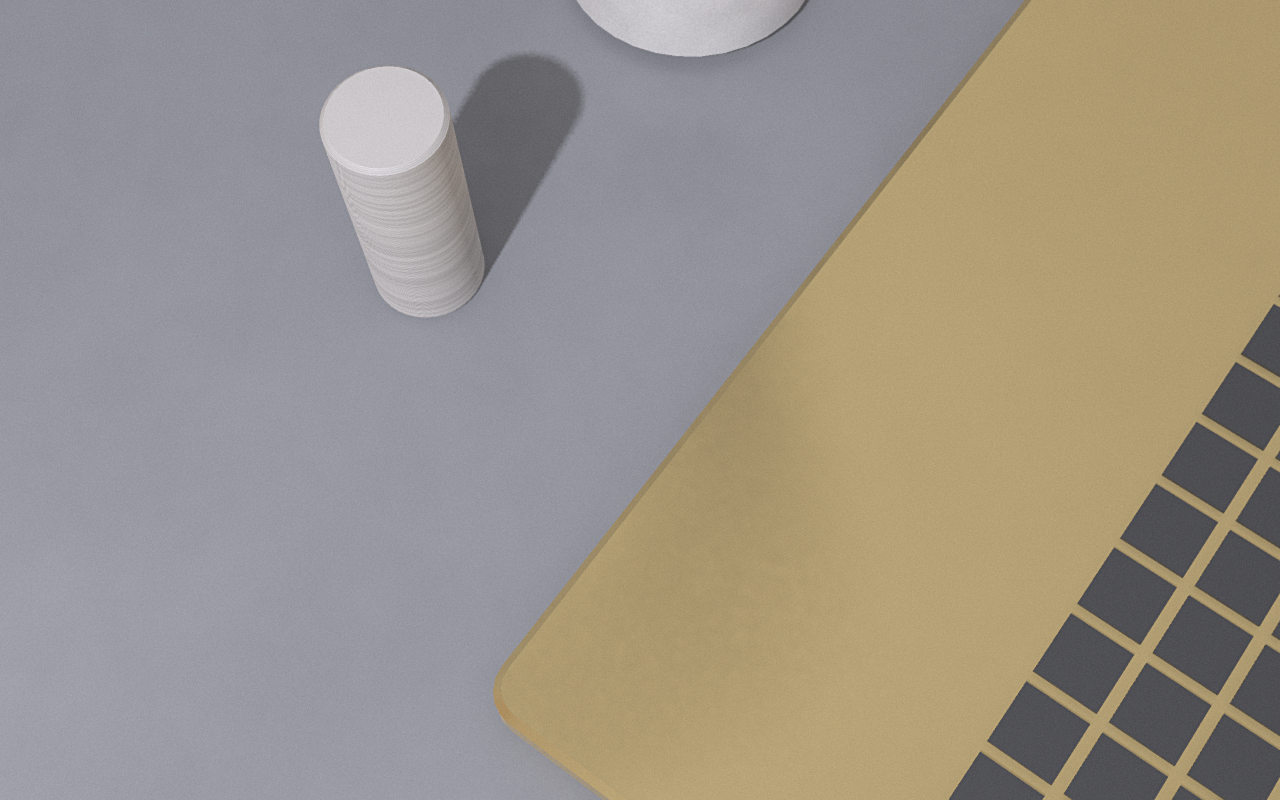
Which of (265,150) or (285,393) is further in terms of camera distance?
(265,150)

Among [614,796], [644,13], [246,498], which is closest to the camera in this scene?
[614,796]

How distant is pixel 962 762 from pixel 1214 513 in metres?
0.083

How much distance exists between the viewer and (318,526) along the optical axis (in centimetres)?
38.4

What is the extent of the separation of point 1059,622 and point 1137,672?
0.020 metres

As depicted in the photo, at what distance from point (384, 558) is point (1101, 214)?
7.65 inches

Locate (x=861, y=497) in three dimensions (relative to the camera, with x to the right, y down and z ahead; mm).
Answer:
(51, 22, 371)

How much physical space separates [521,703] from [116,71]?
21.2 cm

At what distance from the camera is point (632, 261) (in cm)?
41.1

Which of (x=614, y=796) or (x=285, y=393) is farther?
(x=285, y=393)

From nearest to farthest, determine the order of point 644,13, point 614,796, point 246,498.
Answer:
point 614,796 → point 246,498 → point 644,13

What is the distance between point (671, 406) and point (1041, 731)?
0.378ft

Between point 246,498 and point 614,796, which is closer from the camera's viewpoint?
point 614,796

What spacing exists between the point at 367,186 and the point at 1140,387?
18.5cm

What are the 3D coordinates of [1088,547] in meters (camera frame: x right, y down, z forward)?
(0.102, 0.033, 0.365)

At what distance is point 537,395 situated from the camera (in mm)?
397

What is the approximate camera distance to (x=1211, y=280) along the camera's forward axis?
39.2cm

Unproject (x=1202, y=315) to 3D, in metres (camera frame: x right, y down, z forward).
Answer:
(0.135, -0.020, 0.388)

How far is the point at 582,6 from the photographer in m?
0.437

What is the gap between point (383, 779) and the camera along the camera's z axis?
0.360 metres

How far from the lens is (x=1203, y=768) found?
0.344 meters

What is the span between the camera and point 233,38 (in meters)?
0.442

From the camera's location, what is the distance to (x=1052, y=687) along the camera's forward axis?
1.157 feet
